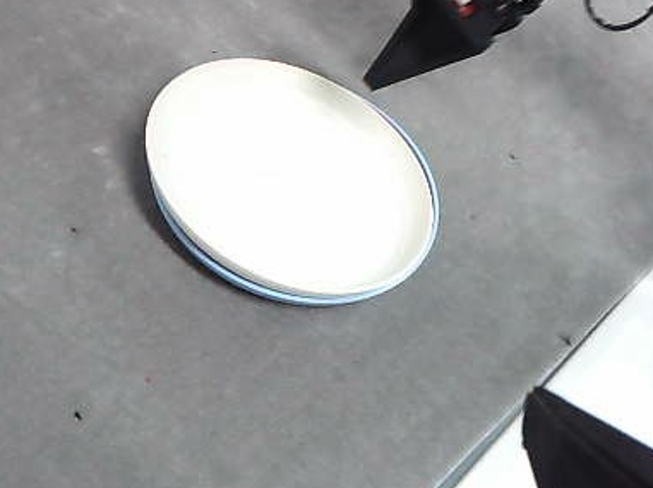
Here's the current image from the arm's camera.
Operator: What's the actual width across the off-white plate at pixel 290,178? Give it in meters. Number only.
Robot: 0.203
